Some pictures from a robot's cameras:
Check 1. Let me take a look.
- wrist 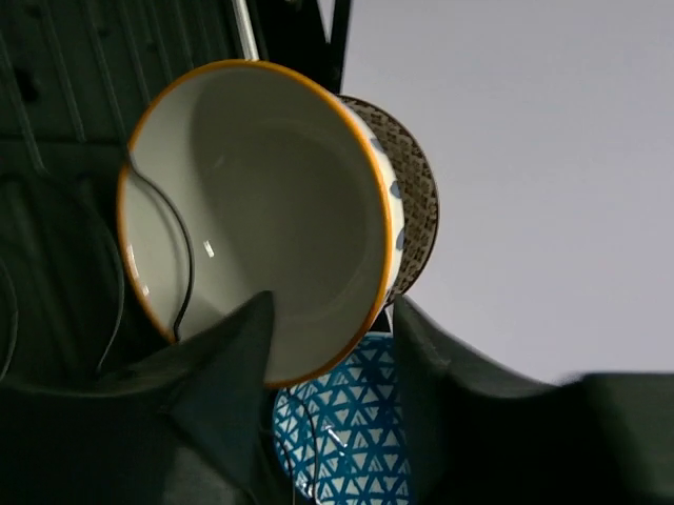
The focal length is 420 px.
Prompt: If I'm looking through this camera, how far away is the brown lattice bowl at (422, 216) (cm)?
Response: 20.5 cm.

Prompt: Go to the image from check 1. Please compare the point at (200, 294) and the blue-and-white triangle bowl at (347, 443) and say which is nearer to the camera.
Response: The point at (200, 294).

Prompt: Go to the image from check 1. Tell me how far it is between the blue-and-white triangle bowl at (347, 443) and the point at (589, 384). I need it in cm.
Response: 26.6 cm.

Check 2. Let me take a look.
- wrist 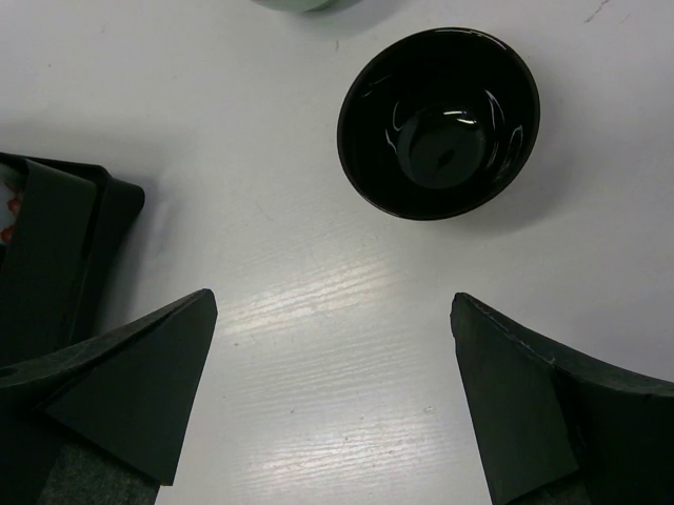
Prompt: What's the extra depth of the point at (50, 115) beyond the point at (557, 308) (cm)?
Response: 19.6 cm.

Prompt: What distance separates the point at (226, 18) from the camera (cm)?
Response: 37.3 cm.

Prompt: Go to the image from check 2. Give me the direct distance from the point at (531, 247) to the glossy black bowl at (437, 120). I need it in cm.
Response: 10.2 cm.

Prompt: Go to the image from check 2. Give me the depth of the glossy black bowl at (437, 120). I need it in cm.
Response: 27.3 cm.

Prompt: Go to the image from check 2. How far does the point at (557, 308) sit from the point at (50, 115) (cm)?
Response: 52.4 cm.

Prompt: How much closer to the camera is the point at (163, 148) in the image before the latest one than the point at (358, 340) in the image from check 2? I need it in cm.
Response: 13.4 cm.

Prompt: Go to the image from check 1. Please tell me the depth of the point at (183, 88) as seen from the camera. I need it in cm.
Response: 14.3 cm.

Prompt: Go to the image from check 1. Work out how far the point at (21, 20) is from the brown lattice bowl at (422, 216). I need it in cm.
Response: 18.3 cm.

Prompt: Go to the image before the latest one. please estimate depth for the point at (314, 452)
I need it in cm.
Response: 25.6 cm.

